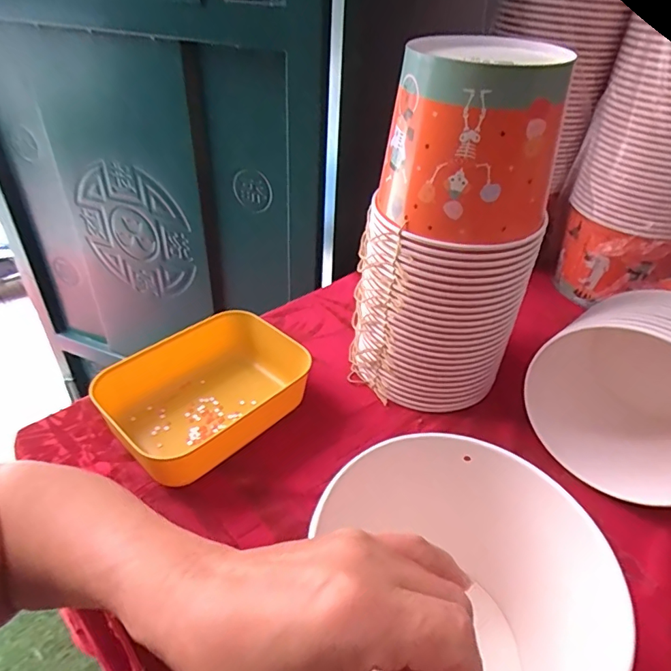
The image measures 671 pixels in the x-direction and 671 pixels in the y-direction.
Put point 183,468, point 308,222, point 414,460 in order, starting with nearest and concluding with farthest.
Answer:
point 414,460 < point 183,468 < point 308,222

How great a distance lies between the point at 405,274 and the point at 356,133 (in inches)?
13.62

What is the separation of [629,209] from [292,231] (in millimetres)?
449

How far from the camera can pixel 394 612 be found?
16.9 cm

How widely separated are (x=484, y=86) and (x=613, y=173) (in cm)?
33.5

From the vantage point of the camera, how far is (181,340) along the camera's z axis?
20.28 inches

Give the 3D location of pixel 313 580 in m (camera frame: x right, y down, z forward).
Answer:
(-0.008, 0.090, 0.178)

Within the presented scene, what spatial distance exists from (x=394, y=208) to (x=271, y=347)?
227 mm

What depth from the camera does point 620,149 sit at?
56.8cm

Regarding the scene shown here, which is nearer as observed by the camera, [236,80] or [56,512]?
[56,512]

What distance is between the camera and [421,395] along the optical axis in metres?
0.517

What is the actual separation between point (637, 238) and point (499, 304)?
0.266 metres

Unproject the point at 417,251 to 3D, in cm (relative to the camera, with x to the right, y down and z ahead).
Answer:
(7.2, -7.5, 42.2)

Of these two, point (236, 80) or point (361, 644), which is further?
point (236, 80)

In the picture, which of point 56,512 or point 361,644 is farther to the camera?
point 56,512

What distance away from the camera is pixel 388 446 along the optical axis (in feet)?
1.044

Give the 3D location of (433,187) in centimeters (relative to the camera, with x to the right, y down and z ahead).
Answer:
(8.0, -12.0, 38.9)

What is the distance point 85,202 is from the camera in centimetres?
92.1

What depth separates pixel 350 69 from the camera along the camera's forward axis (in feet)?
2.053

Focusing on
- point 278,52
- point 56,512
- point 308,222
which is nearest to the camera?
point 56,512

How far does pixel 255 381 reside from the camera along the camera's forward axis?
0.560 metres

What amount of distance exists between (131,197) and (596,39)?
2.466ft

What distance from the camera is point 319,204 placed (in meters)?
0.703
